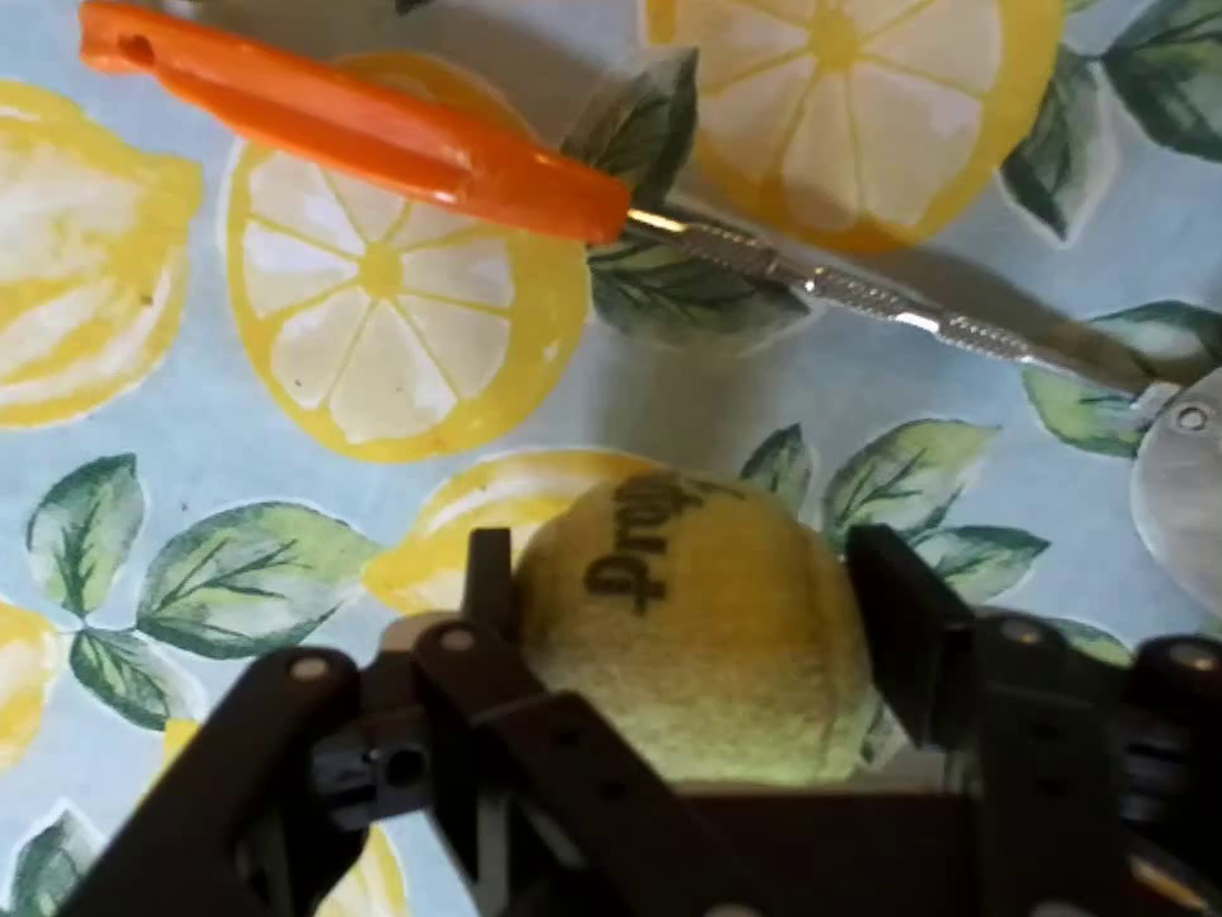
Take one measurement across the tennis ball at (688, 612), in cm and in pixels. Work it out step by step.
True span: about 6.2 cm
Opposite edges: (560, 512), (861, 749)
Span in the image = sqrt((861 - 560)^2 + (749 - 512)^2) = 383 px
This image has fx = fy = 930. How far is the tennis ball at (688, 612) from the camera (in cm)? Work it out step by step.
Distance from the camera = focal length * true span / span in the image = 930 * 6.2 / 383 = 15.1 cm
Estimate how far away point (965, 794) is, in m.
0.09
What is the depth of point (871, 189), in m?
0.18
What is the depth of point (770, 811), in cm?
9.3
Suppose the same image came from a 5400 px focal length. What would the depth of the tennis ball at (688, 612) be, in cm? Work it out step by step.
Distance from the camera = focal length * true span / span in the image = 5400 * 6.2 / 383 = 87.4 cm
